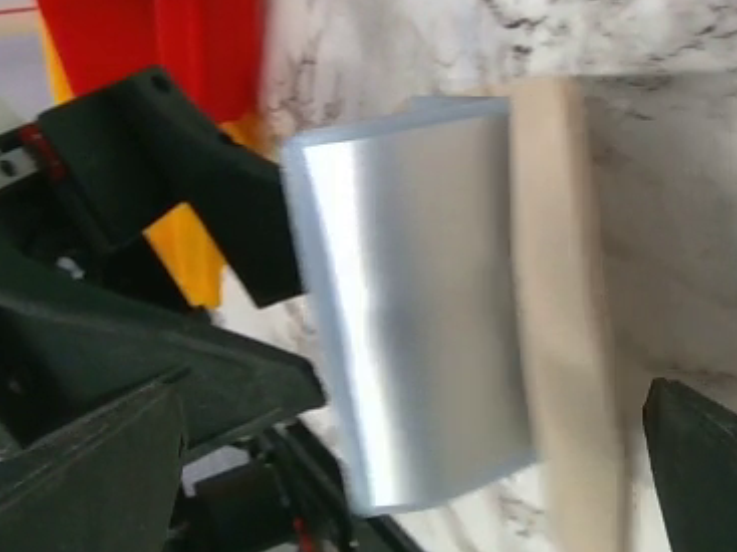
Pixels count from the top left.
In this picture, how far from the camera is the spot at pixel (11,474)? 4.0 inches.
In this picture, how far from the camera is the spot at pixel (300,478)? 20.6 inches.
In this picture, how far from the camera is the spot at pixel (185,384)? 8.3 inches.
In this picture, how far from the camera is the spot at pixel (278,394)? 8.1 inches.
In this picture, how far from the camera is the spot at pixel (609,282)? 7.6 inches.
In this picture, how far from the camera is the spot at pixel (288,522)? 21.4 inches.
